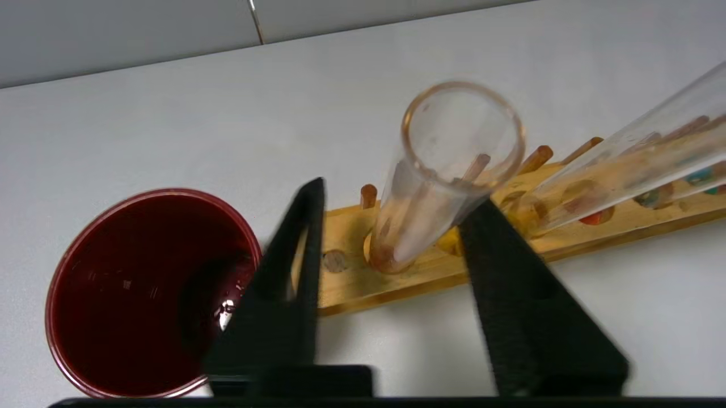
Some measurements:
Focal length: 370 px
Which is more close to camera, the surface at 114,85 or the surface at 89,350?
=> surface at 89,350
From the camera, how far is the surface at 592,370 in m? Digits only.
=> 0.064
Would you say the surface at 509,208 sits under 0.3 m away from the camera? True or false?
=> true
